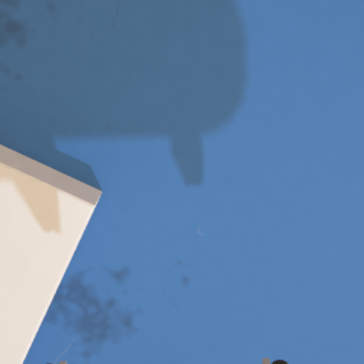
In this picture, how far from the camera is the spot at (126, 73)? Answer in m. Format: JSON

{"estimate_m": 0.239}

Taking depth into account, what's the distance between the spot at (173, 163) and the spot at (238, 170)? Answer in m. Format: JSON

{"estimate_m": 0.029}

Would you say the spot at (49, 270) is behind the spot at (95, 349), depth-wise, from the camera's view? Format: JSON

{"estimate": false}

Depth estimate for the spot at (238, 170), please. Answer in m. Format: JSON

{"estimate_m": 0.248}

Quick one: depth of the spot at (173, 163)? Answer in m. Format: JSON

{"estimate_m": 0.247}

